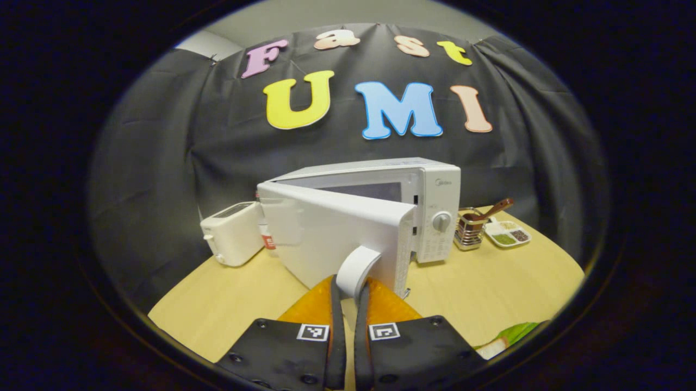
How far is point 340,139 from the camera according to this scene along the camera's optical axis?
0.68 meters

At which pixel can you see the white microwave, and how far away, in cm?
[437, 187], 31.2 cm

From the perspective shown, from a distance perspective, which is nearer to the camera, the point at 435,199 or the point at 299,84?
the point at 435,199

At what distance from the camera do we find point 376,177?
13.06 inches

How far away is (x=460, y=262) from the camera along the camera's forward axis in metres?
0.37

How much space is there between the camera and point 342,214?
0.476 ft

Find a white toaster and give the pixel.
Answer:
[232,232]

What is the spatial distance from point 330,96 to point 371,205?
28.36 inches

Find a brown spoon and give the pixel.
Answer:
[468,230]

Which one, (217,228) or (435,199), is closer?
(435,199)

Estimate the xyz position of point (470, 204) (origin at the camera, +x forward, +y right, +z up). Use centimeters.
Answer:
(70.3, 59.4, -2.7)

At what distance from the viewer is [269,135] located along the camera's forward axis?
0.66 meters

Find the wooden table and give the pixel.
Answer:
(489,293)

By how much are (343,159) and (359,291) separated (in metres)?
0.66

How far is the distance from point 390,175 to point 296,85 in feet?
2.28

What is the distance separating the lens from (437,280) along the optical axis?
1.070 ft

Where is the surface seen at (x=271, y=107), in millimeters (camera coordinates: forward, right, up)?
(632, -355, 479)

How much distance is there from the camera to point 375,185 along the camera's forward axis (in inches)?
13.29

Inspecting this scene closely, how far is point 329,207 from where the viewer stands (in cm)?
15.5

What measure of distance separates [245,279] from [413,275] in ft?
1.48

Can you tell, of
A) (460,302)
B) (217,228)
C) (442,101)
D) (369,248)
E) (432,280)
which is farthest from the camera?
(442,101)
